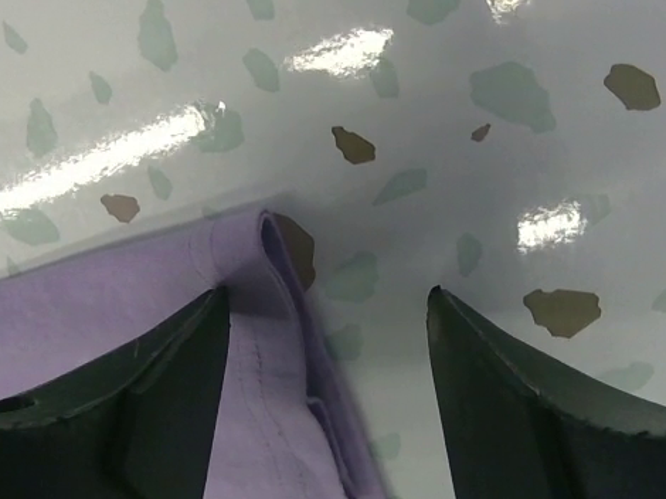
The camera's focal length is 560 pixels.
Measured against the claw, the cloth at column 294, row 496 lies left.
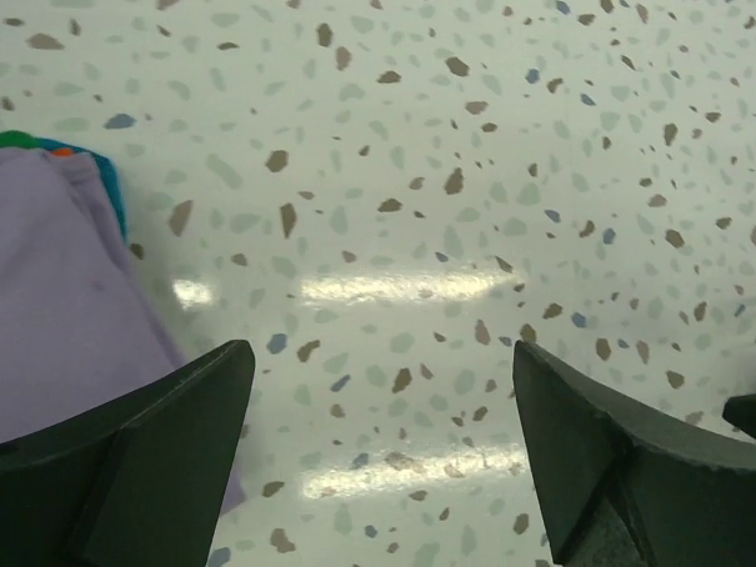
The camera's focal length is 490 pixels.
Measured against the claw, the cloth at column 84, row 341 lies left.
